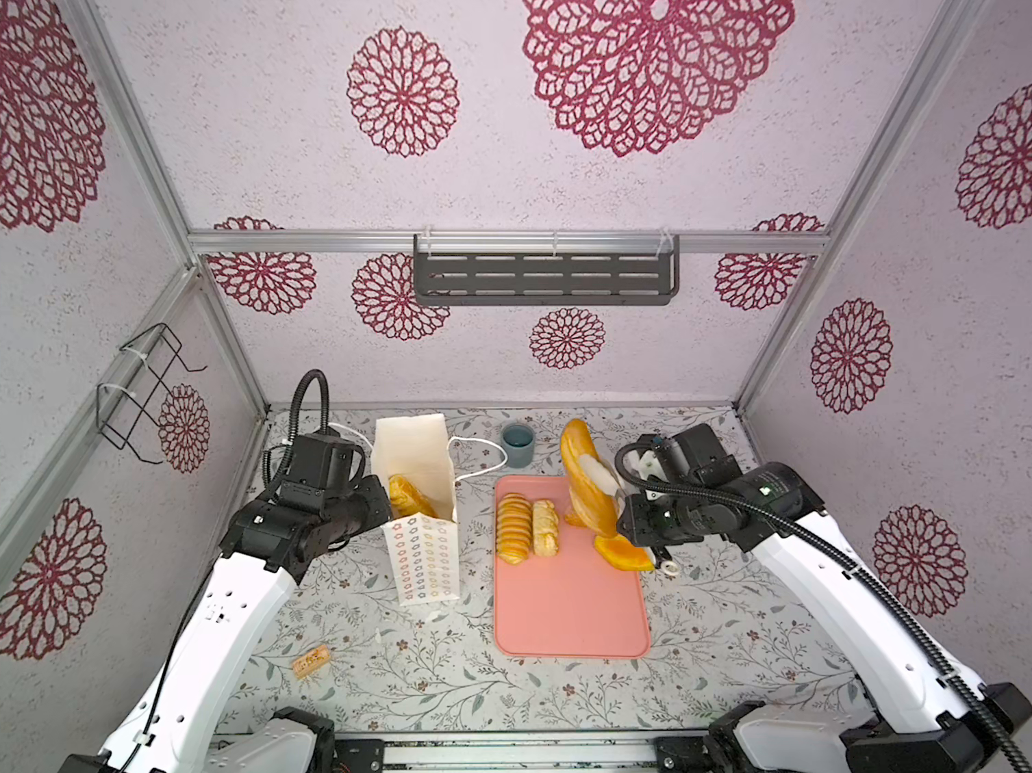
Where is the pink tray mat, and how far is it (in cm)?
(569, 602), 89.7 cm
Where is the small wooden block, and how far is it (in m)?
(320, 657), 0.846 m
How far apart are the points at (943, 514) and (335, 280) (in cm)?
110.5
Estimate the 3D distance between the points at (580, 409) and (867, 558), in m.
0.63
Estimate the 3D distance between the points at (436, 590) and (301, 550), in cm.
45.3
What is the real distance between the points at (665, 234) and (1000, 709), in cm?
81.0
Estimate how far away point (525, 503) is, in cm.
101.7
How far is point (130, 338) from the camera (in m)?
0.81
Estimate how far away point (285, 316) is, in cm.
109.0
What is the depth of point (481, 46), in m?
0.74
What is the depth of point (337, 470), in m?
0.56
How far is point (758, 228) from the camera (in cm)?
95.1
